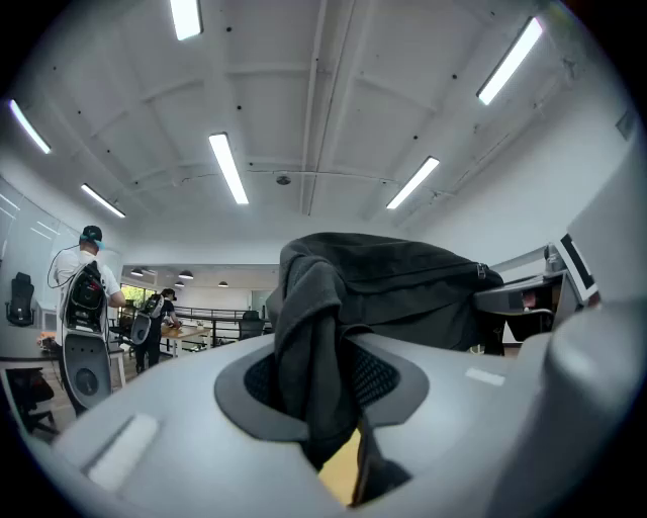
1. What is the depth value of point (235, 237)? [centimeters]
Close to 335 cm.
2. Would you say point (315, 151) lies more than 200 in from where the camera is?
No.
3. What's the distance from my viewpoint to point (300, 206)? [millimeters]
Around 3533 mm.
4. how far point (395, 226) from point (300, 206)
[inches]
Just about 112 in.
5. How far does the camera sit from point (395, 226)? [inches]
Estimated at 168 in.
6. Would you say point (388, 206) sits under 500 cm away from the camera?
Yes.
